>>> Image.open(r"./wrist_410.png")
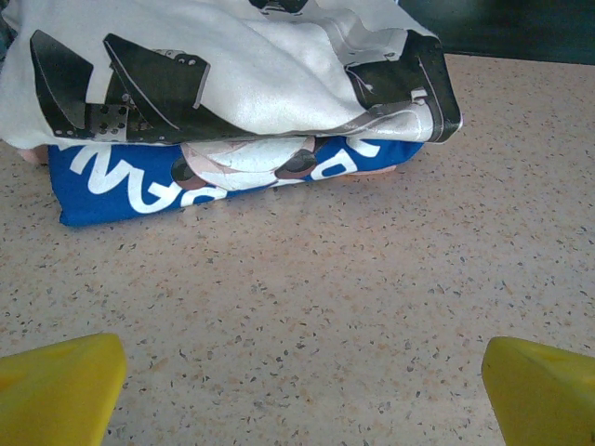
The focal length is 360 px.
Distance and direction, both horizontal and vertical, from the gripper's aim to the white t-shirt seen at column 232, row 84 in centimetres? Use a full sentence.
To aim the arm at the white t-shirt seen at column 232, row 84, jog it 3.4 centimetres left and 5.4 centimetres up.
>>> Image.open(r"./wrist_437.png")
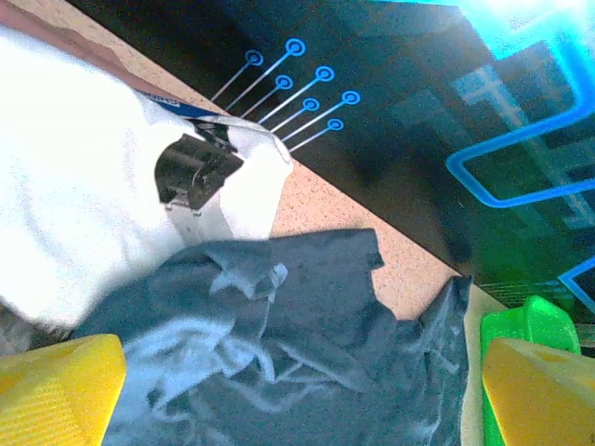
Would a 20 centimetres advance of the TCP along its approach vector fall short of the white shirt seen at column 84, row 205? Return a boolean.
False
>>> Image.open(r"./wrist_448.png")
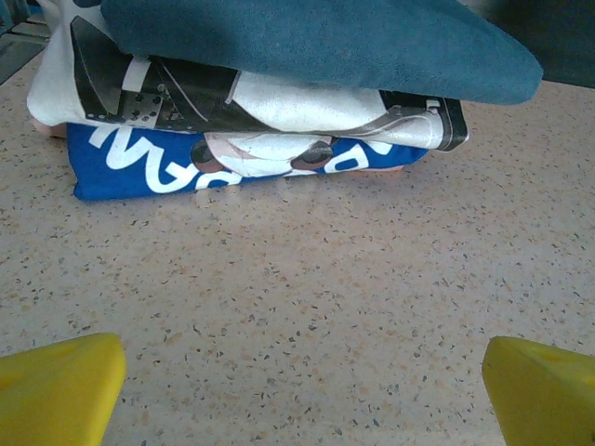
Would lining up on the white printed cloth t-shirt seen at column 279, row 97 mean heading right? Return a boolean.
False
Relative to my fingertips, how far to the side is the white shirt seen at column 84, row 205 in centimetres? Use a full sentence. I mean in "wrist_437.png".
Measured left/right from the fingertips, the white shirt seen at column 84, row 205 sits 12.8 centimetres left.
